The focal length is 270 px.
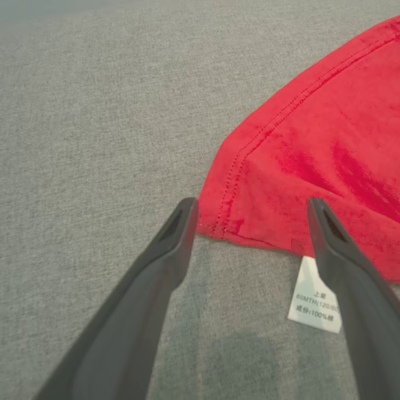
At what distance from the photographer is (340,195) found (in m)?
0.14

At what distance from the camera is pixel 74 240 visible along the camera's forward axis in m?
0.16

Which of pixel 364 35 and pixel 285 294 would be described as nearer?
pixel 285 294

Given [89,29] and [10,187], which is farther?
[89,29]

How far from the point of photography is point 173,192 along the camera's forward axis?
0.16m

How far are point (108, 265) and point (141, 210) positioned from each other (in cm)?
3.3

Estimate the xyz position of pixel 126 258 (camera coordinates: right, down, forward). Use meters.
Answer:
(-0.038, 0.030, 0.151)

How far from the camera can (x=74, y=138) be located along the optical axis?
19.0 centimetres

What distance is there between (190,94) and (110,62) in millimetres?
77

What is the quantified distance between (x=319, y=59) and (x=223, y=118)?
9.6 centimetres

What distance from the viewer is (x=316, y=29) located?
217mm

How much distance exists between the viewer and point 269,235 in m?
0.14

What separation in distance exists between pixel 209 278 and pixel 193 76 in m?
0.15

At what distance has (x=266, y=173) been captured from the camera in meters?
0.14

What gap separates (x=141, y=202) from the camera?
0.16 m

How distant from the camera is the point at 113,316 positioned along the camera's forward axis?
0.216 ft

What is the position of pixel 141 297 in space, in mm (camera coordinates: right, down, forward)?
(-14, 24, 72)

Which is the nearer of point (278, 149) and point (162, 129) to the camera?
point (278, 149)

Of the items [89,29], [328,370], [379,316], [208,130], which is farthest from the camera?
[89,29]

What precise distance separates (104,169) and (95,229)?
38mm

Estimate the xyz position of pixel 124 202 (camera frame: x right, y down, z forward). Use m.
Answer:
(-0.043, 0.001, 0.164)

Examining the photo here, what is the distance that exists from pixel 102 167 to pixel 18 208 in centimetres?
5.2

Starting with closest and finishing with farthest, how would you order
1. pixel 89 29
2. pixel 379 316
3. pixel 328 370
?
pixel 379 316 → pixel 328 370 → pixel 89 29
